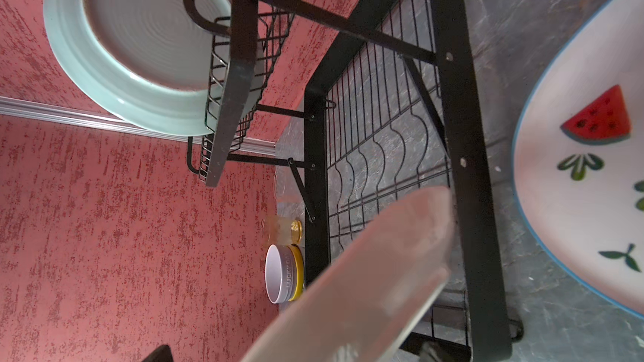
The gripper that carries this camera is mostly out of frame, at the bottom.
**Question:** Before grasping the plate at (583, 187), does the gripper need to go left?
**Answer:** no

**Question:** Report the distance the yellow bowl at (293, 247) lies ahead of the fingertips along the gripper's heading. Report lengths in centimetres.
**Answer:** 38.6

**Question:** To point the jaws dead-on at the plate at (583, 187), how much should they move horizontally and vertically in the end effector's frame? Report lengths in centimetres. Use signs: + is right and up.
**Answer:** 20.1, 2.8

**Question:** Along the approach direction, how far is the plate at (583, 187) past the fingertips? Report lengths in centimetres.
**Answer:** 9.8

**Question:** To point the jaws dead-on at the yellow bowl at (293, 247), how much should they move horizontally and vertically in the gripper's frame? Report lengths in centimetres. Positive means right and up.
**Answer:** 0.6, -20.5

